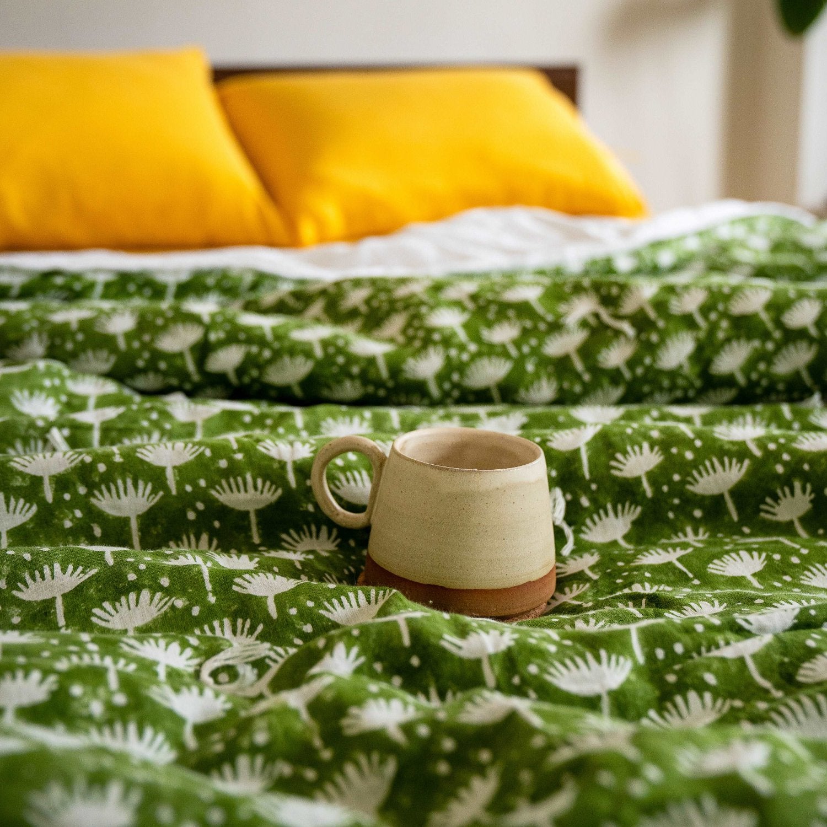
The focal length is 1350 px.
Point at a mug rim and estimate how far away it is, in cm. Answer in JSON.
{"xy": [469, 433], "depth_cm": 73.4}
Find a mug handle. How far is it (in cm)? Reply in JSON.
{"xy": [325, 488], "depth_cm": 72.9}
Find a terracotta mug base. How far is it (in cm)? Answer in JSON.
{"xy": [469, 599], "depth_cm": 67.4}
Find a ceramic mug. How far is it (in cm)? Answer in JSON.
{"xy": [453, 519], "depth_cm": 66.5}
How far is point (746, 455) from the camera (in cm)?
81.6
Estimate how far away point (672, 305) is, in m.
1.006
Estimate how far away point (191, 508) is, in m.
0.770
